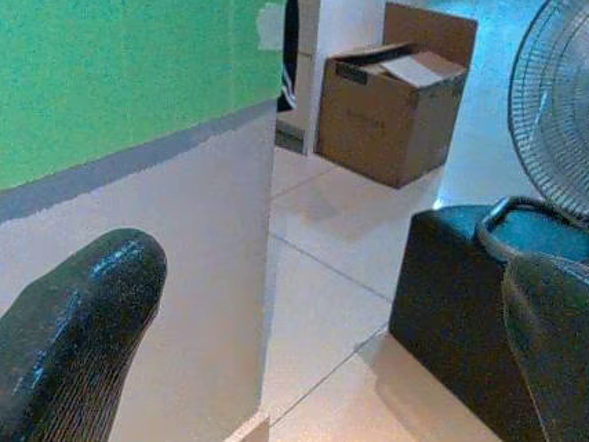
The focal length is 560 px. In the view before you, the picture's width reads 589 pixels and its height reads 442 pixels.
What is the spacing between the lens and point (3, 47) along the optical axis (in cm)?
36.5

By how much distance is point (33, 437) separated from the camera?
62 millimetres

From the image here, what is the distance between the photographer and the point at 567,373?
82 mm

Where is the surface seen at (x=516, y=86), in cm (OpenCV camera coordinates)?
(35.5, -21.4, 90.8)

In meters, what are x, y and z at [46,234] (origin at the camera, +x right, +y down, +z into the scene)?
(-0.204, 0.011, 0.459)

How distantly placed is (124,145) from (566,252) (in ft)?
2.42

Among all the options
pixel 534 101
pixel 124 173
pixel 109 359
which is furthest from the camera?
pixel 534 101

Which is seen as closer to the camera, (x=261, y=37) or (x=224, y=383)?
(x=261, y=37)

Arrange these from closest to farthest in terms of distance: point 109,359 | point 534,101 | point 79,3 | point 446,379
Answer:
point 109,359
point 79,3
point 534,101
point 446,379

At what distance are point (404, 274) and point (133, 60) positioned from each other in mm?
764

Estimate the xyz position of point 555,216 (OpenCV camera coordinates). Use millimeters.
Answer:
(459, -8, 1003)

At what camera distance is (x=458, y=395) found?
3.467 ft

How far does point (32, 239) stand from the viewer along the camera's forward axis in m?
0.45

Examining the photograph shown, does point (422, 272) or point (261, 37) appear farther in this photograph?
point (422, 272)

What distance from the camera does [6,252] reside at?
0.44 meters

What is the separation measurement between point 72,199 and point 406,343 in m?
0.83

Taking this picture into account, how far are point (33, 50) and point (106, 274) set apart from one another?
0.36m

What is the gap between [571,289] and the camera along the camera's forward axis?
86 mm

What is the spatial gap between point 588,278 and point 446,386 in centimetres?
106.5

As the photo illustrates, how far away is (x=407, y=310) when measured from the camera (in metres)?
1.11

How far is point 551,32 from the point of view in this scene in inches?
33.53
